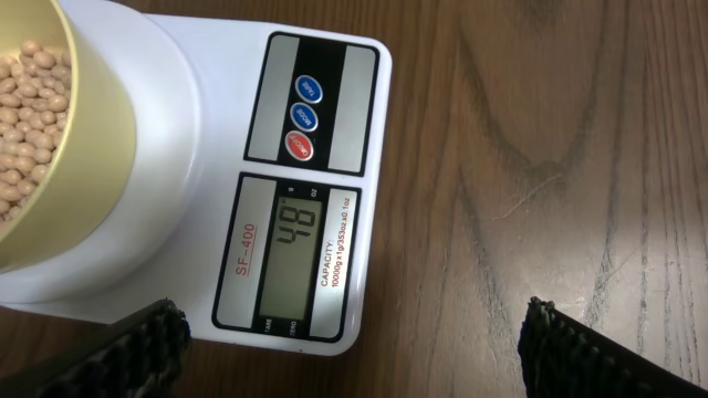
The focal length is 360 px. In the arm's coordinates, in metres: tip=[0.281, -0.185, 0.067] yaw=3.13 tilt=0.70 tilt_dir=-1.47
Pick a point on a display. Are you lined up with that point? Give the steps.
Display: pixel (295, 226)
Where the gripper would land if lowered vertically: (369, 309)
Error right in the image: about -0.031 m
Error up in the image: about 0.037 m
Image right, in the arm's axes = (cos(yaw), sin(yaw)) = (cos(3.13), sin(3.13)) = (-1.000, 0.012)
Image up, in the arm's axes = (-sin(yaw), cos(yaw)) = (-0.012, -1.000)
Move = error right * image right + error up * image up = -0.031 * (-1.000, 0.012) + 0.037 * (-0.012, -1.000) = (0.031, -0.037) m
Target = tip + move = (0.281, -0.185) + (0.031, -0.037) = (0.312, -0.222) m
Distance to move = sqrt(0.031^2 + (-0.037)^2) = 0.048 m
Lined up (within 0.02 m)? 0.048 >= 0.02, so no
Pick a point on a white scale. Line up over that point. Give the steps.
White scale: pixel (232, 236)
Where the gripper would land if lowered vertically: (369, 309)
Error right in the image: about -0.058 m
Error up in the image: about 0.031 m
Image right, in the arm's axes = (cos(yaw), sin(yaw)) = (cos(3.13), sin(3.13)) = (-1.000, 0.012)
Image up, in the arm's axes = (-sin(yaw), cos(yaw)) = (-0.012, -1.000)
Move = error right * image right + error up * image up = -0.058 * (-1.000, 0.012) + 0.031 * (-0.012, -1.000) = (0.058, -0.032) m
Target = tip + move = (0.281, -0.185) + (0.058, -0.032) = (0.339, -0.217) m
Distance to move = sqrt(0.058^2 + (-0.032)^2) = 0.066 m
Lined up already (within 0.02 m)? 0.066 >= 0.02, so no
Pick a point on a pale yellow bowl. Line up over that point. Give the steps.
Pale yellow bowl: pixel (80, 191)
Where the gripper would land if lowered vertically: (369, 309)
Error right in the image: about -0.090 m
Error up in the image: about 0.039 m
Image right, in the arm's axes = (cos(yaw), sin(yaw)) = (cos(3.13), sin(3.13)) = (-1.000, 0.012)
Image up, in the arm's axes = (-sin(yaw), cos(yaw)) = (-0.012, -1.000)
Move = error right * image right + error up * image up = -0.090 * (-1.000, 0.012) + 0.039 * (-0.012, -1.000) = (0.090, -0.040) m
Target = tip + move = (0.281, -0.185) + (0.090, -0.040) = (0.371, -0.225) m
Distance to move = sqrt(0.090^2 + (-0.040)^2) = 0.098 m
Lined up already (within 0.02 m)? 0.098 >= 0.02, so no
